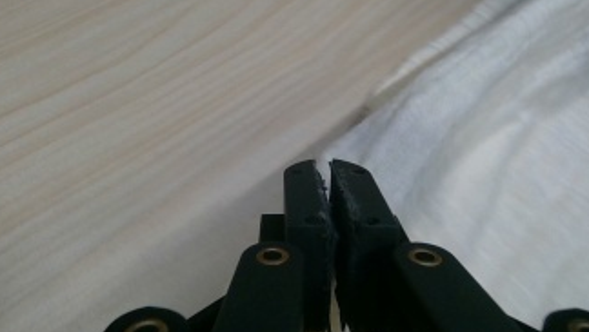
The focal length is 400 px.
Estimate how far from the lens the surface at x=562, y=202 is. Use a full sentence.
Answer: The camera sees the surface at x=562, y=202 at a depth of 18 cm.
Is the surface at x=362, y=222 more distant from the camera than 3.5 cm? Write 1 for yes and 0 for no.
Answer: 1
Say whether the surface at x=306, y=138 sits closer to the lens than the surface at x=222, y=15 does. Write 1 for yes and 0 for no.
Answer: 1
